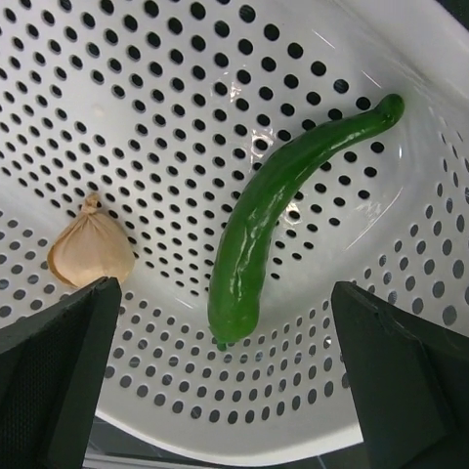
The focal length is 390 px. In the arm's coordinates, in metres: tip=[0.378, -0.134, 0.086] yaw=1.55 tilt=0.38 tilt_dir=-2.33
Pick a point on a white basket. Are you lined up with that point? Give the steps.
White basket: pixel (52, 105)
Spot straight below the gripper: (251, 225)
Offset right in the picture ≈ -0.115 m
Offset up in the picture ≈ 0.041 m
Picture right, in the arm's axes = (cos(yaw), sin(yaw)) = (cos(1.55), sin(1.55)) = (0.021, 1.000)
Picture up, in the arm's axes = (-sin(yaw), cos(yaw)) = (-1.000, 0.021)
Move = offset right · picture right + offset up · picture up = -0.115 · (0.021, 1.000) + 0.041 · (-1.000, 0.021) = (-0.043, -0.114) m
New position = tip + move = (0.378, -0.134) + (-0.043, -0.114) = (0.335, -0.248) m
Length of the move = √((-0.043)² + (-0.114)²) = 0.122 m
Lined up (within 0.02 m)? 0.122 ≥ 0.02, so no
